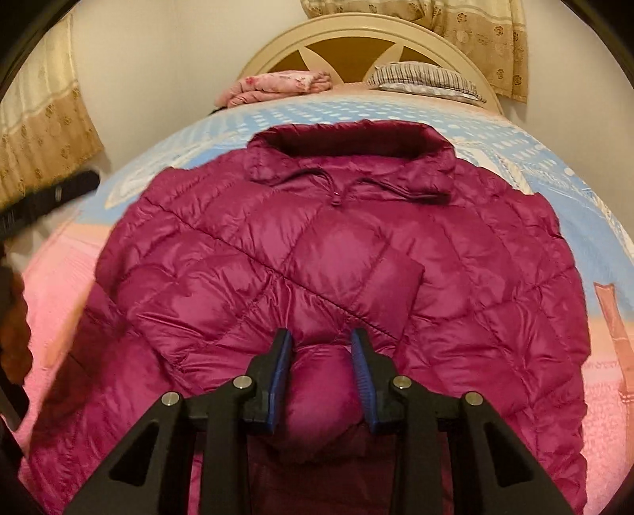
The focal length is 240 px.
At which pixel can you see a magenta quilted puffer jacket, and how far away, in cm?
(357, 246), 13.3 cm

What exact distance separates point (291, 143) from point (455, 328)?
0.27 m

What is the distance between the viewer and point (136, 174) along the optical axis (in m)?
0.46

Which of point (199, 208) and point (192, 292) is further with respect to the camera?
point (199, 208)

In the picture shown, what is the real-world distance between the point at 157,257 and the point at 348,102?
764 mm

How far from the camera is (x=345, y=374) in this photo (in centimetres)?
9.9

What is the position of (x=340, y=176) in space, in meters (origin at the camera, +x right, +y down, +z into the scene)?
(0.021, -0.100, 0.238)

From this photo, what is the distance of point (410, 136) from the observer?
234 millimetres

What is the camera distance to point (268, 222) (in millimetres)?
149

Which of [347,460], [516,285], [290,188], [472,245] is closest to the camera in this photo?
[347,460]

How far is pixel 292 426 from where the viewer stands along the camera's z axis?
0.261 ft

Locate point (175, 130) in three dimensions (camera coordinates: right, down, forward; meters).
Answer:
(-1.170, -1.150, 1.466)

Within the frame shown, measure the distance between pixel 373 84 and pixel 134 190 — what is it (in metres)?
1.12

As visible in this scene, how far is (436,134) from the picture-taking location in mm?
217

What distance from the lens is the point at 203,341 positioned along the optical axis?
11.4cm

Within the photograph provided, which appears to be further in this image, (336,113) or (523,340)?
(336,113)

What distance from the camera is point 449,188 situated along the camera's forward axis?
0.624 ft

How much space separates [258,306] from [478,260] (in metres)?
0.13
